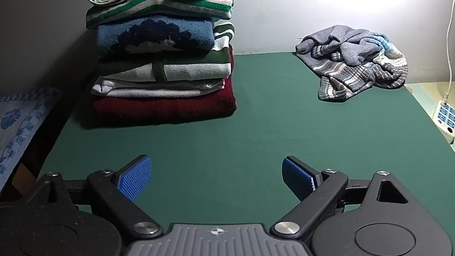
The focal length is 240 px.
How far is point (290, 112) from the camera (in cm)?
43.0
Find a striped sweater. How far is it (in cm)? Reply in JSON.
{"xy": [170, 66], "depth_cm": 37.6}
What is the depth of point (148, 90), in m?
0.398
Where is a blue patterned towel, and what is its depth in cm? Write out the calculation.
Position in the image: (155, 32)
Opposite edges: (153, 14), (156, 52)
Apparent size = √((156 - 153)² + (52 - 14)²) = 38 px
Physical size ≈ 5.9 cm
Distance = focal length × physical size / apparent size = 240 × 5.9 / 38 = 37.3 cm
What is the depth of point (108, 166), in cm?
35.1
